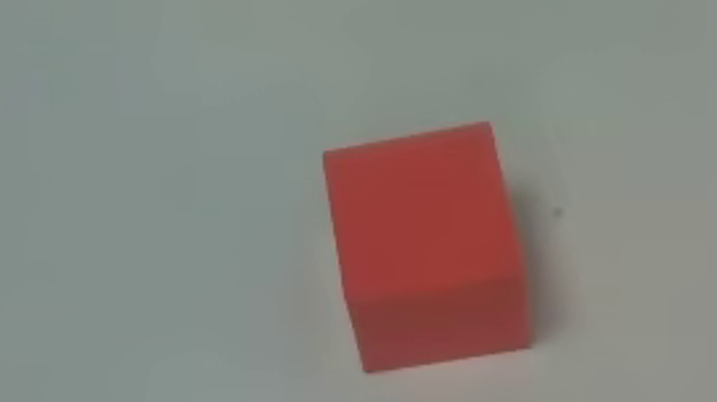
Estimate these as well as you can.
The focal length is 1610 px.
Q1. Is the red block located at (424, 226)'s width bigger than 60 millimeters?
A1. no

